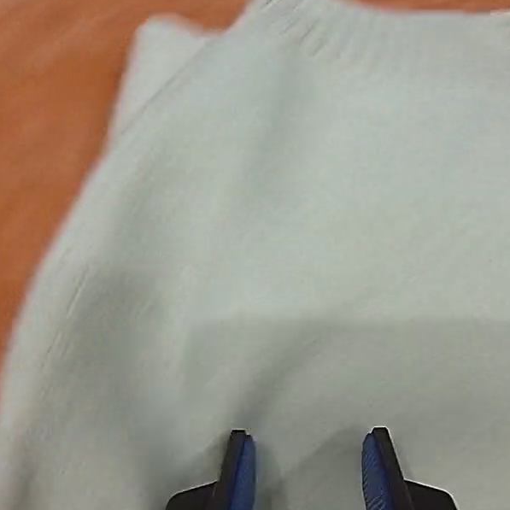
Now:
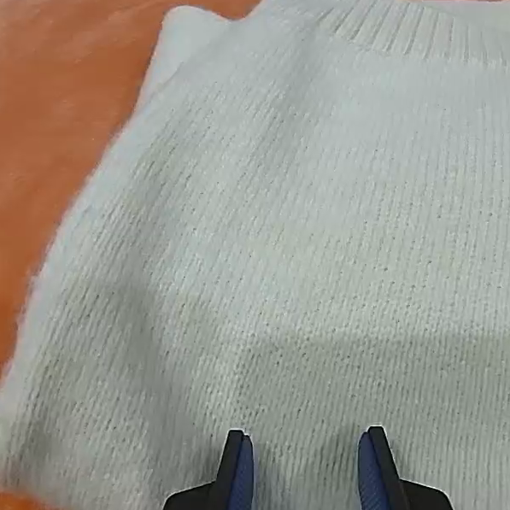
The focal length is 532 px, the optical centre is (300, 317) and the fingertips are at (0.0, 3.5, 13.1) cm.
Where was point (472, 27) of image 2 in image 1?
[457, 45]
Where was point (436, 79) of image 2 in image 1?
[423, 100]
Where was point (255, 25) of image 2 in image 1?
[237, 42]
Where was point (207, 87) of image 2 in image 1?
[191, 110]
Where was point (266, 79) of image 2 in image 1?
[252, 103]
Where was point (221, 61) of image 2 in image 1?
[205, 81]
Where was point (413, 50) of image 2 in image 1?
[398, 70]
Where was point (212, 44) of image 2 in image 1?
[193, 62]
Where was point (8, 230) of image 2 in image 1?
out of view
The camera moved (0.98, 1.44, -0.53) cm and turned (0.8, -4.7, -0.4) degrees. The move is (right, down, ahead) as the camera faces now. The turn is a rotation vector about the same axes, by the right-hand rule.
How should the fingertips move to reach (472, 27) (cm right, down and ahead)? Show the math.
Match in image 1: (457, 45)
Lens distortion: too large to triangulate
Estimated depth ≈ 19.5 cm
Right of the camera ≈ 7.4 cm
Down from the camera ≈ -12.4 cm
Offset = (right, down, depth) - fingertips = (7.4, -12.4, 19.5) - (0.0, 3.5, 13.1) = (7.4, -15.9, 6.4) cm
If I closed now, would that point be between the fingertips? no
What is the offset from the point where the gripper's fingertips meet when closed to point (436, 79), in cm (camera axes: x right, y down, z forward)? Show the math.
Match in image 1: (423, 100)
Lens distortion: too large to triangulate
Estimated depth ≈ 17.7 cm
Right of the camera ≈ 5.0 cm
Down from the camera ≈ -8.8 cm
Offset = (right, down, depth) - fingertips = (5.0, -8.8, 17.7) - (0.0, 3.5, 13.1) = (5.0, -12.3, 4.6) cm
If I closed now, would that point be between the fingertips? no
